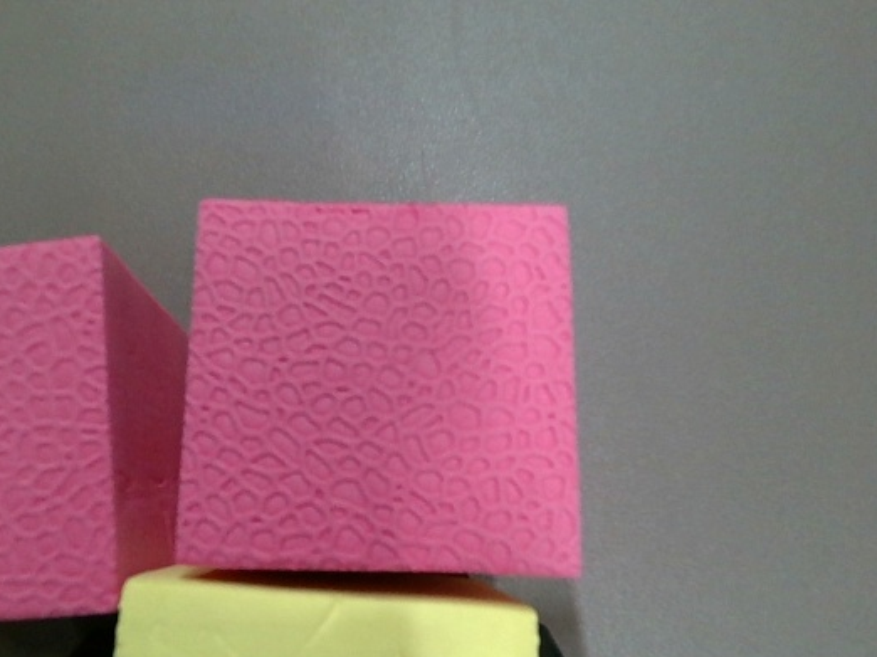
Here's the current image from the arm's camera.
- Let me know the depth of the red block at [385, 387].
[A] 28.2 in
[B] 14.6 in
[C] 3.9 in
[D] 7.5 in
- [C]
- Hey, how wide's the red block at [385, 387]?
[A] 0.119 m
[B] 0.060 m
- [B]
